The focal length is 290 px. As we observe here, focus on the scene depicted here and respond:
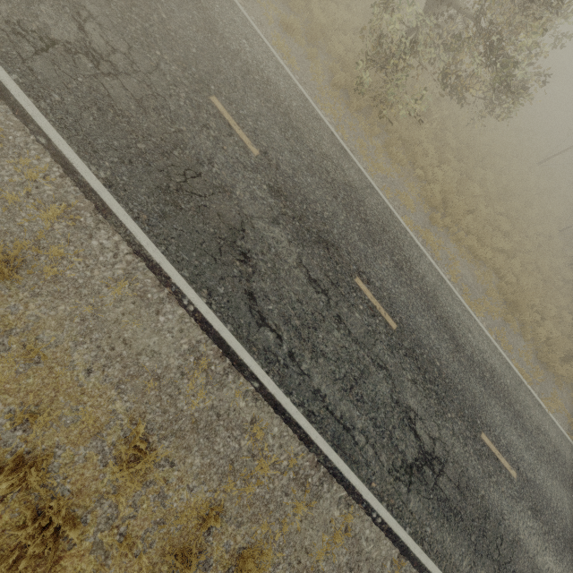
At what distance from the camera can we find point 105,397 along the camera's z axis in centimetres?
449

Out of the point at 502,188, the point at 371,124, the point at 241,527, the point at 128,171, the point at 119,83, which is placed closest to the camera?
the point at 241,527

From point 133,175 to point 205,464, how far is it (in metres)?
5.50

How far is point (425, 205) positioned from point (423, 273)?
3.31m

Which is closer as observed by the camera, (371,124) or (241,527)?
(241,527)

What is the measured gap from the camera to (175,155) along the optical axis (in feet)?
20.1

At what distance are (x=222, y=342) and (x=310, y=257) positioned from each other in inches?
118

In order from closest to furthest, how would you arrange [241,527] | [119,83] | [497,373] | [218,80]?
[241,527] → [119,83] → [218,80] → [497,373]

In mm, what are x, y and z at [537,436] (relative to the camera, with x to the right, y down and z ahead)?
(8512, 5083, 9711)

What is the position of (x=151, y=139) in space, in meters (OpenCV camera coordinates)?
(-2.82, -3.08, 5.99)

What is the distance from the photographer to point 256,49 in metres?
8.69

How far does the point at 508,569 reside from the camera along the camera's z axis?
7.21 metres

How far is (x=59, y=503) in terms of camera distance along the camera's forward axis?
3809 millimetres

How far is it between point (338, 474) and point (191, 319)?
437cm

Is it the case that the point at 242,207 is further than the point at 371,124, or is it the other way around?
the point at 371,124

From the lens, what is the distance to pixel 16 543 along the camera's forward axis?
144 inches

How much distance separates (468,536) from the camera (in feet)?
22.7

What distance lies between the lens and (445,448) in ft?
24.2

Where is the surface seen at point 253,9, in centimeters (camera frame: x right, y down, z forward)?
(-110, -931, 962)

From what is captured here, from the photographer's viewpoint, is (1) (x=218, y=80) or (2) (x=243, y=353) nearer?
(2) (x=243, y=353)

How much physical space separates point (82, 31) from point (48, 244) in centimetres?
477

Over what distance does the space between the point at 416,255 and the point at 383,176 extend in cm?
318

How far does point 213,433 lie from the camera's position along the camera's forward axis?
16.7 feet
